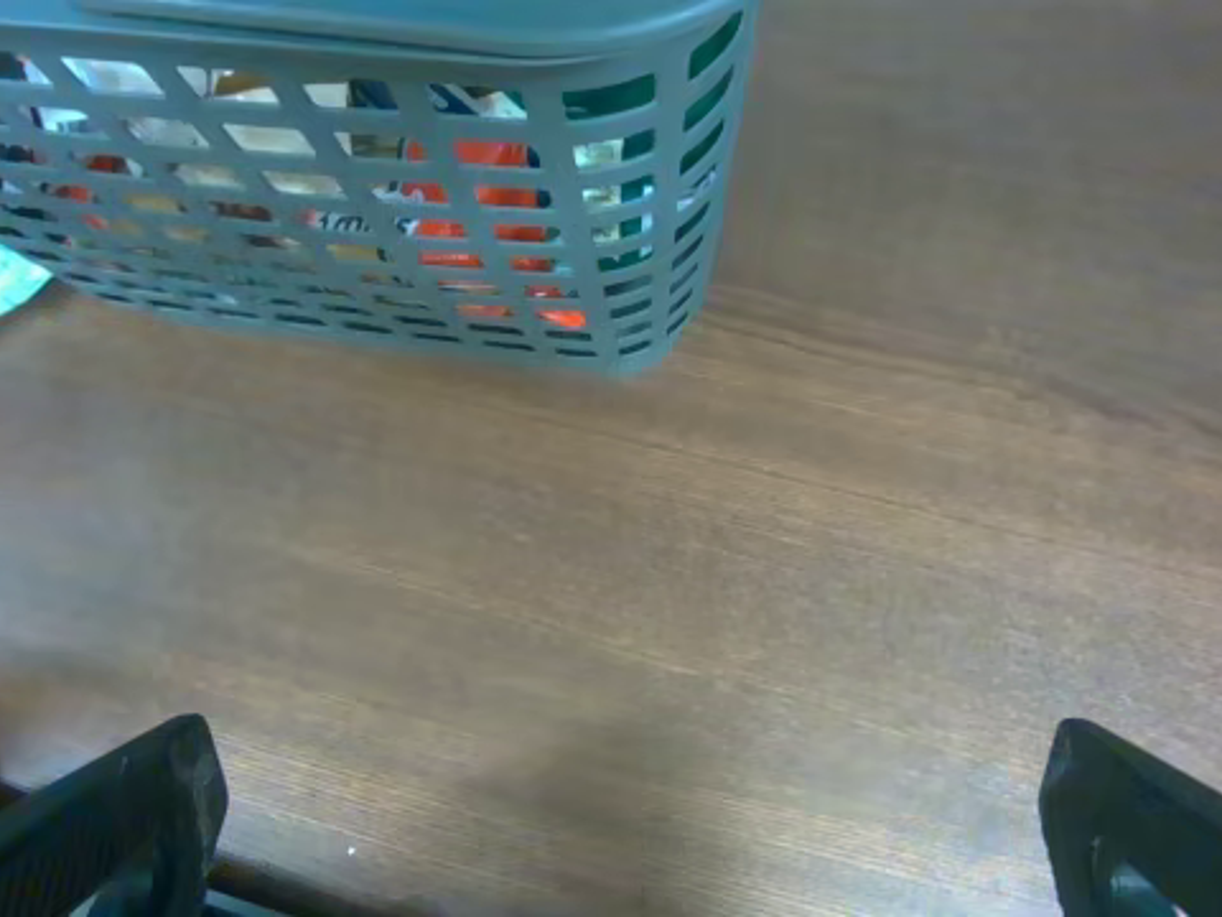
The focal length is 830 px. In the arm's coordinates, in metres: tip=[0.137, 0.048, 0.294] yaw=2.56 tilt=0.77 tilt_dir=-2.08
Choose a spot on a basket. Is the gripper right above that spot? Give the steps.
Basket: at (418, 174)
Where the gripper would land: (682, 752)
Gap right in the image ≈ -0.076 m
Gap up in the image ≈ 0.169 m
Image right, in the arm's axes = (cos(yaw), sin(yaw)) = (cos(2.56), sin(2.56)) = (-0.836, 0.549)
Image up, in the arm's axes = (-sin(yaw), cos(yaw)) = (-0.549, -0.836)
Move = gap right × image right + gap up × image up = -0.076 × (-0.836, 0.549) + 0.169 × (-0.549, -0.836) = (-0.029, -0.183) m
Goal = tip + move = (0.137, 0.048) + (-0.029, -0.183) = (0.108, -0.135) m
Distance to move = √((-0.029)² + (-0.183)²) = 0.185 m
Lined up (within 0.02 m)? 0.185 ≥ 0.02, so no
